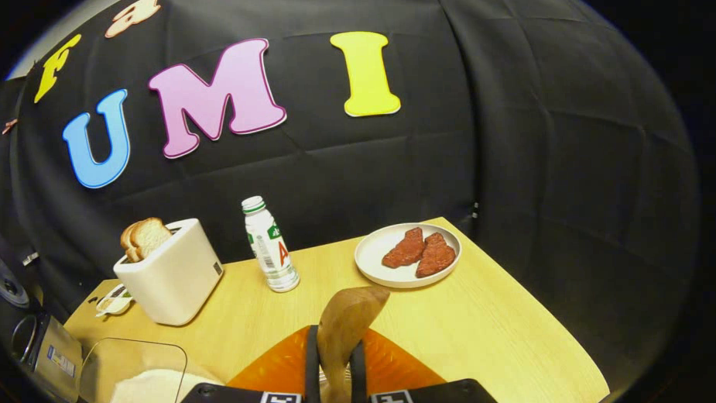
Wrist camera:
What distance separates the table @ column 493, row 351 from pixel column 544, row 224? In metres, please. 0.57 metres
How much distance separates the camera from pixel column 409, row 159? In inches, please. 28 inches
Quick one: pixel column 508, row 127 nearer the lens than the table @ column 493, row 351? Nope
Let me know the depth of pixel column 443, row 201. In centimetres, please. 77 centimetres
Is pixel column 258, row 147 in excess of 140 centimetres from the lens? Nope
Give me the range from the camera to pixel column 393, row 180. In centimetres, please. 70 centimetres
